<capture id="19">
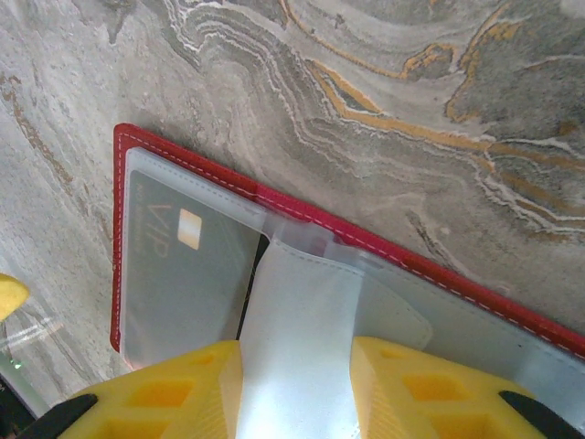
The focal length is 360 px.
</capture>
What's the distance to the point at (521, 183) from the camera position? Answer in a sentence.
From the viewpoint of this photo, the point at (521, 183) is 6.9cm away.

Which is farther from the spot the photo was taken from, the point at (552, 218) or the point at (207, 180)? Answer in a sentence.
Depth comparison of the point at (552, 218) and the point at (207, 180): the farther is the point at (207, 180).

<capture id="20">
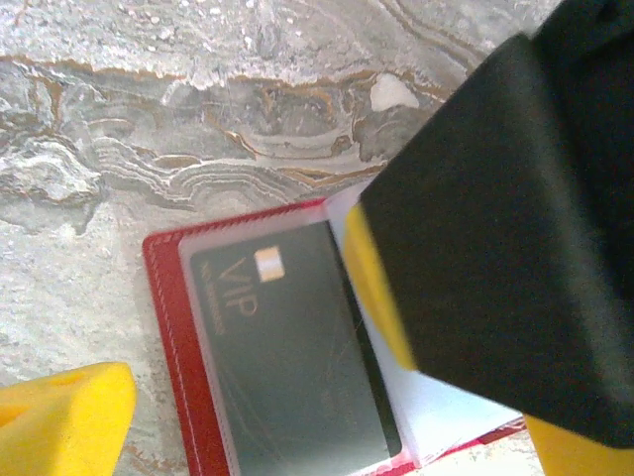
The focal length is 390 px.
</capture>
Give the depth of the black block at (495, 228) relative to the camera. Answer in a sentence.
The black block at (495, 228) lies at roughly 5.7cm from the camera.

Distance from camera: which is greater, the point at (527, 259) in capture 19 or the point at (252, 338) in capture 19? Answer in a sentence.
Of the point at (527, 259) in capture 19 and the point at (252, 338) in capture 19, the one sitting further away is the point at (252, 338) in capture 19.

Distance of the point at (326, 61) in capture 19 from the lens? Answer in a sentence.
The point at (326, 61) in capture 19 has a depth from the camera of 8.3cm.

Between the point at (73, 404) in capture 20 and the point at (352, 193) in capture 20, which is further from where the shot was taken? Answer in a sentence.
Of the point at (352, 193) in capture 20 and the point at (73, 404) in capture 20, the one farther from the camera is the point at (352, 193) in capture 20.

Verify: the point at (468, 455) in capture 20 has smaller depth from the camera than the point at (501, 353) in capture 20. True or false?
False.

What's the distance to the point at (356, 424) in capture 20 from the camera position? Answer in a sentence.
The z-distance from the camera to the point at (356, 424) in capture 20 is 13.6cm.

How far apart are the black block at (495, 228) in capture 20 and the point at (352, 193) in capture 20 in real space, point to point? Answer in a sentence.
As the crow flies, the black block at (495, 228) in capture 20 to the point at (352, 193) in capture 20 is 9.6cm.

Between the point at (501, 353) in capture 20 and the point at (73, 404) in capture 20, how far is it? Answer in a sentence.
The straight-line distance between the point at (73, 404) in capture 20 and the point at (501, 353) in capture 20 is 7.8cm.

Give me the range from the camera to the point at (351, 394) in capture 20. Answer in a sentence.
Measured from the camera, the point at (351, 394) in capture 20 is 13.7cm away.

